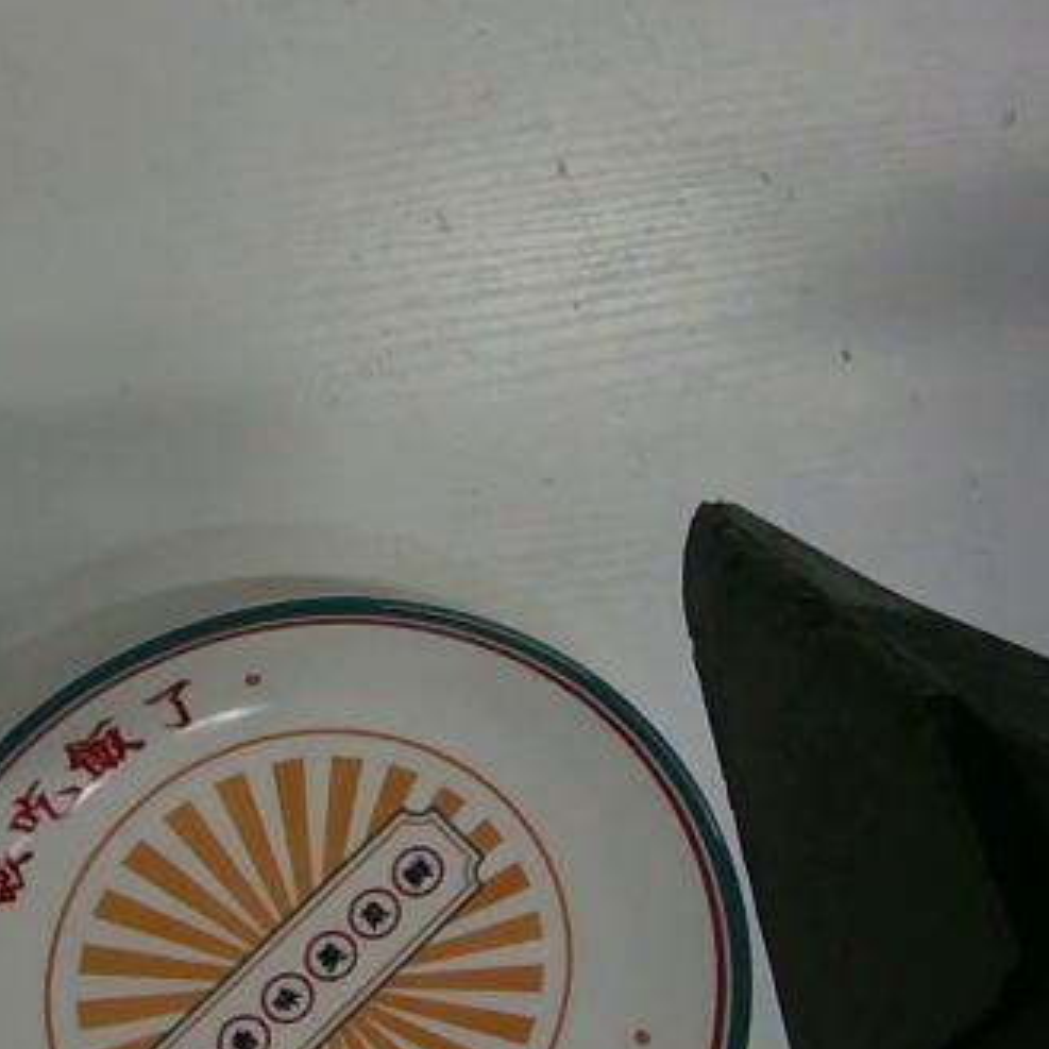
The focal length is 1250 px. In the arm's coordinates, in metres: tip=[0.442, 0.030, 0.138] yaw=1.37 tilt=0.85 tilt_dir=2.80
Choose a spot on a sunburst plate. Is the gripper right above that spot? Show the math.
Sunburst plate: pixel (314, 903)
Going straight down, the gripper lands at: (240, 440)
Error right in the picture ≈ 0.015 m
Error up in the picture ≈ -0.108 m
Picture right, in the arm's axes = (cos(yaw), sin(yaw)) = (cos(1.37), sin(1.37)) = (0.199, 0.980)
Picture up, in the arm's axes = (-sin(yaw), cos(yaw)) = (-0.980, 0.199)
Move = error right · picture right + error up · picture up = 0.015 · (0.199, 0.980) + (-0.108) · (-0.980, 0.199) = (0.109, -0.007) m
New position = tip + move = (0.442, 0.030) + (0.109, -0.007) = (0.551, 0.023) m
Length of the move = √(0.109² + (-0.007)²) = 0.109 m
Lined up (within 0.02 m)? 0.109 ≥ 0.02, so no
